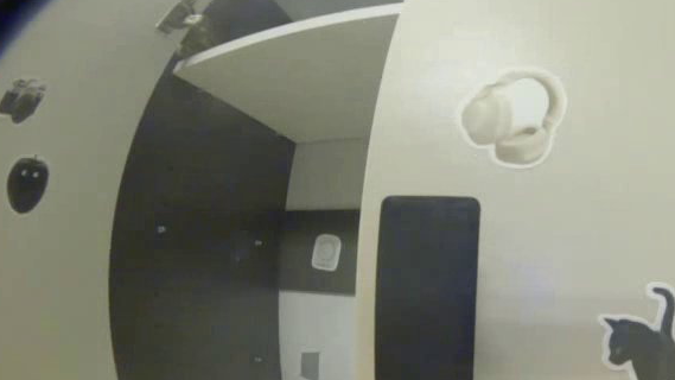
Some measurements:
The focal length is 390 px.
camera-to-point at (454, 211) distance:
11.5 cm
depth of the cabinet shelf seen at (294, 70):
36.2 cm
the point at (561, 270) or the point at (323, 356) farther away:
The point at (323, 356)
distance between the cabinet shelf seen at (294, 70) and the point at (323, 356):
37.3 cm
